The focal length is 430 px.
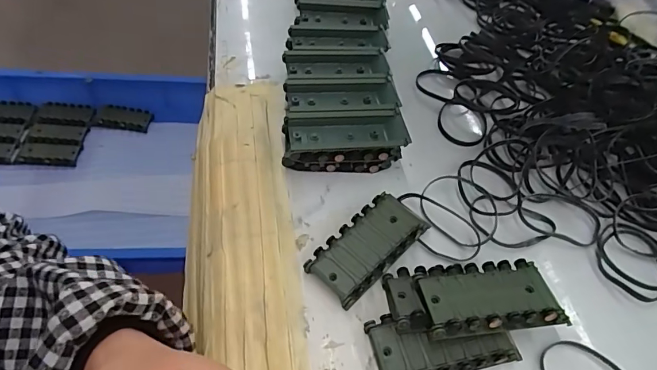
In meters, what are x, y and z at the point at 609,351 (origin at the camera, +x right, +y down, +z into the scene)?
(0.194, 0.115, 0.298)

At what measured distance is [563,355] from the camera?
0.941 ft

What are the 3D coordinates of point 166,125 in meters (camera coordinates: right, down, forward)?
(-0.292, -0.107, 0.776)

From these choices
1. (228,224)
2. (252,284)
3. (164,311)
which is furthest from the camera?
(228,224)

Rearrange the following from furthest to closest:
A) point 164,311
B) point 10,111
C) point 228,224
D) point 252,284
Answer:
point 10,111 > point 228,224 > point 252,284 > point 164,311

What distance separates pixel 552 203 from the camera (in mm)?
372

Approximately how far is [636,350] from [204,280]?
0.30m

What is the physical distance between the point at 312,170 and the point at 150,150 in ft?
1.55

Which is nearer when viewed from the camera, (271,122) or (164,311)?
(164,311)

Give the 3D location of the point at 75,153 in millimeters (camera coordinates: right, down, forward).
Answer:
(-412, -51, 700)

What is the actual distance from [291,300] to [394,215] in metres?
0.10

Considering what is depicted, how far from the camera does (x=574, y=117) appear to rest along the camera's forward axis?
371mm

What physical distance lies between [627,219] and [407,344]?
0.23 meters

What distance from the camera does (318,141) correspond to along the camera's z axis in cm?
35.2

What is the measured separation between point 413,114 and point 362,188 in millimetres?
119

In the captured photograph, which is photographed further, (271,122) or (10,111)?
(10,111)

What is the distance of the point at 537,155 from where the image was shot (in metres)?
0.39

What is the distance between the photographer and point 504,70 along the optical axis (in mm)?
470

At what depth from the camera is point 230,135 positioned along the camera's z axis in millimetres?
376

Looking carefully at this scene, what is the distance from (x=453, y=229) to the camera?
0.34 m

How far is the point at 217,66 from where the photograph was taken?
0.45 meters

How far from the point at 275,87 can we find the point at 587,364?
1.129 ft
